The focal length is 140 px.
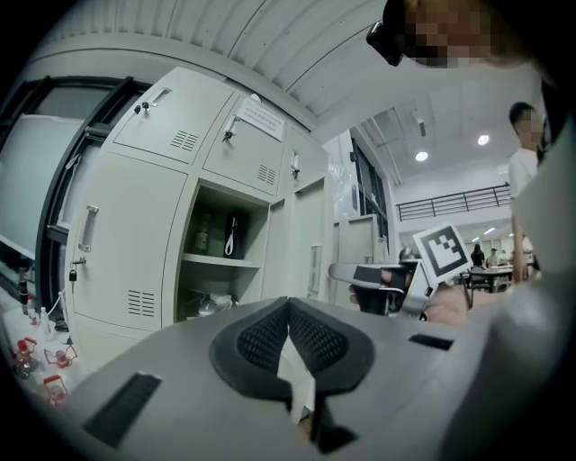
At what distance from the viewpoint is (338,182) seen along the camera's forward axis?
0.929m

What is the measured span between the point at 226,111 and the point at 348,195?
3.144 feet

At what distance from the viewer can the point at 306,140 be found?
2.136 feet

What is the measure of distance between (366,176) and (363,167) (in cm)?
32.5

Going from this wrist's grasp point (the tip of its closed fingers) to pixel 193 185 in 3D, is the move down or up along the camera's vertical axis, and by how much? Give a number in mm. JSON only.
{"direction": "up", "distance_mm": 177}

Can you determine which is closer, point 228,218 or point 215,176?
point 215,176

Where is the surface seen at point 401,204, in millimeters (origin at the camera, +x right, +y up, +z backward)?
(4931, 1148, -4767)

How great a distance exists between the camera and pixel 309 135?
56.79 inches

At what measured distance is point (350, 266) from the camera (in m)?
0.183

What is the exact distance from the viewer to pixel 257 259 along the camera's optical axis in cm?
46.9

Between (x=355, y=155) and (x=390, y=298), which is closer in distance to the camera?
(x=390, y=298)

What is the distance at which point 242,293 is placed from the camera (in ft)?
1.800

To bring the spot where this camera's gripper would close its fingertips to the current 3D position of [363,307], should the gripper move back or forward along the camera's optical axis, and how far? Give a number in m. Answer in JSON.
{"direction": "forward", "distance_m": 0.083}

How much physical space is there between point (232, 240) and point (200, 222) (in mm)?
257

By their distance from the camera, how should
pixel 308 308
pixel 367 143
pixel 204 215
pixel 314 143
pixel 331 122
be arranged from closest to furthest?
pixel 308 308
pixel 204 215
pixel 314 143
pixel 331 122
pixel 367 143

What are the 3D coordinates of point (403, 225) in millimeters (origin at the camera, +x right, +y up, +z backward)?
(4832, 250, -4619)

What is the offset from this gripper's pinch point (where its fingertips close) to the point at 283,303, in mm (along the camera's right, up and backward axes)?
(-11, -2, 13)

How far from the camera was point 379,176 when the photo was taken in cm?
465.6

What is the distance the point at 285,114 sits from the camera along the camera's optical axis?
4.096 ft

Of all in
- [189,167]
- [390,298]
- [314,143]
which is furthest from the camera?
[314,143]

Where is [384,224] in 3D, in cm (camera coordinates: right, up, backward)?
(341.8, 24.2, -415.5)

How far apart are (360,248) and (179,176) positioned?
632 mm

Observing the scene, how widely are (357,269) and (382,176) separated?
6.280 m

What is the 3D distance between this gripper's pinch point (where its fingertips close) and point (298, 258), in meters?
0.200

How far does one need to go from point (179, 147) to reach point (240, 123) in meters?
0.247

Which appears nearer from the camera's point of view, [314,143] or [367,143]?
[314,143]

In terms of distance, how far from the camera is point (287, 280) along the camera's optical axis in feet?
1.015
